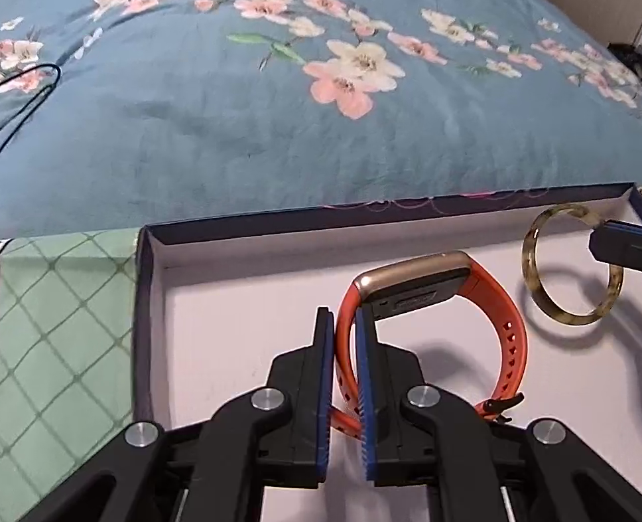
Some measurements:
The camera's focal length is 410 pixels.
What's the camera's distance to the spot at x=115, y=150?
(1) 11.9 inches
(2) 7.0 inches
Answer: 1
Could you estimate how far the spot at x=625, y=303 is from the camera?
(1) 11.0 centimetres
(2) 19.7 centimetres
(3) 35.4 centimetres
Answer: 2
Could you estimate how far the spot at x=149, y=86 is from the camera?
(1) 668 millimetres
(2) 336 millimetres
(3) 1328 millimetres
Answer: 2
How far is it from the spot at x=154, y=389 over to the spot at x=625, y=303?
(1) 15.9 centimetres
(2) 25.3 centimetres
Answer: 2
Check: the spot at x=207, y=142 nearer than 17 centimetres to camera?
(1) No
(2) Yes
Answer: 1
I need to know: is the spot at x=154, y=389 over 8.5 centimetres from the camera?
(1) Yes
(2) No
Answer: 1
